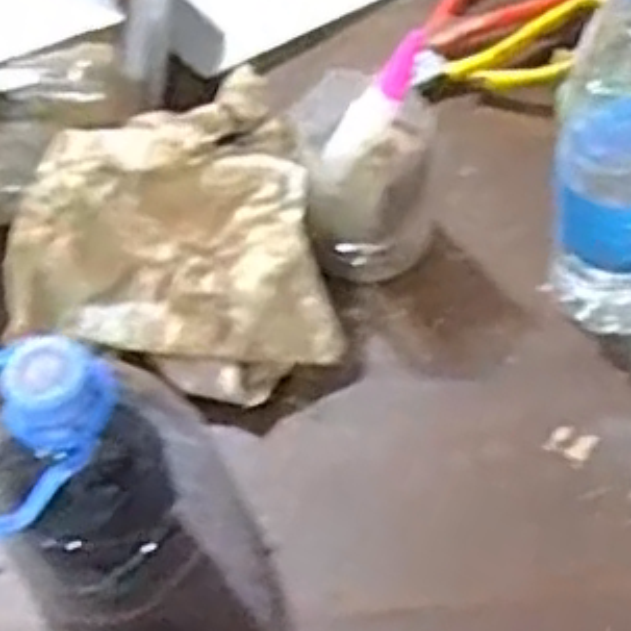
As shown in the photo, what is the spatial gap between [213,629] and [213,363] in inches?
4.84

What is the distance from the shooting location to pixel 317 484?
1.800 feet

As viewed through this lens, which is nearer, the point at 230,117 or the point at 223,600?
the point at 223,600

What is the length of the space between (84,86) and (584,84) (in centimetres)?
24.0

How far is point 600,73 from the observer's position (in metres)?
0.46

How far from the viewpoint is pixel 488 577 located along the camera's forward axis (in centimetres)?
52.0

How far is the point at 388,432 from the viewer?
563 millimetres

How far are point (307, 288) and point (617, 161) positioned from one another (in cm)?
15.2

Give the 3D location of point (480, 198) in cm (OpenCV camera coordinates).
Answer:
(8.6, -6.1, 62.7)

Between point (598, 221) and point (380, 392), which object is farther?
point (380, 392)

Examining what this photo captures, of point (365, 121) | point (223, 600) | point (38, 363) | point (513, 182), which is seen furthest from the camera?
point (513, 182)

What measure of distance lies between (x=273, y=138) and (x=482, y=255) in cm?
12.4

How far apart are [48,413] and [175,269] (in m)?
0.15

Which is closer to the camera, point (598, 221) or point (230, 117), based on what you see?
point (598, 221)

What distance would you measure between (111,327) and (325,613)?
16.7 centimetres

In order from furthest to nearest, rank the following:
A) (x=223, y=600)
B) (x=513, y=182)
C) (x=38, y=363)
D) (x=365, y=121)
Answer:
1. (x=513, y=182)
2. (x=365, y=121)
3. (x=223, y=600)
4. (x=38, y=363)

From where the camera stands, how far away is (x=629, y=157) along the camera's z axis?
0.49m

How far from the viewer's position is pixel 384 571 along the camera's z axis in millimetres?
524

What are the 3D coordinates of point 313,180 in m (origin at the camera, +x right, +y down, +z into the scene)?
(-0.001, -0.065, 0.573)

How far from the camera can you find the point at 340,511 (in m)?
0.54

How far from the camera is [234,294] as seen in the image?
55.2cm

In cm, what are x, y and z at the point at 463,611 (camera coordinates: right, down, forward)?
(6.4, 12.7, 51.3)

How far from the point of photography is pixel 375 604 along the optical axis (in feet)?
1.69
